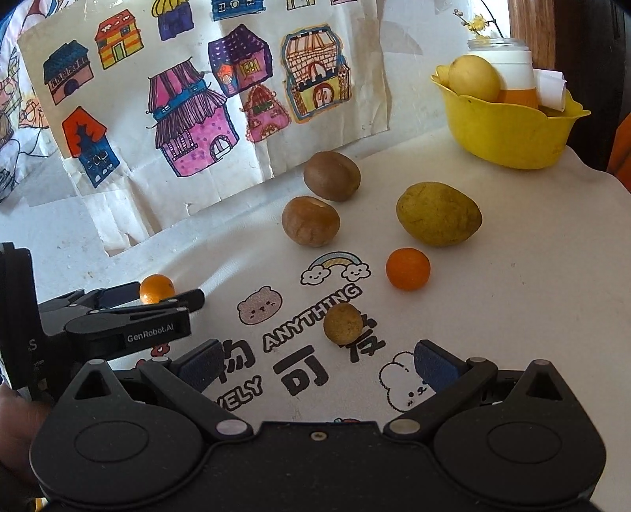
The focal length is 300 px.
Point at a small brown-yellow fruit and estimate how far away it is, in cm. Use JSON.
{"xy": [342, 323], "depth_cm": 19.2}
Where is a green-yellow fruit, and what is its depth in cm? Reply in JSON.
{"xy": [438, 214], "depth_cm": 21.3}
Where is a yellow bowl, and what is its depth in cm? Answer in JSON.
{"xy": [508, 130], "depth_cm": 24.1}
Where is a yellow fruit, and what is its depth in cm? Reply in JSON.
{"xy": [473, 78], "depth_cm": 22.1}
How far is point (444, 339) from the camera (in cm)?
19.0
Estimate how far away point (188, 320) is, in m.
0.19
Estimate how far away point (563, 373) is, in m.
0.14
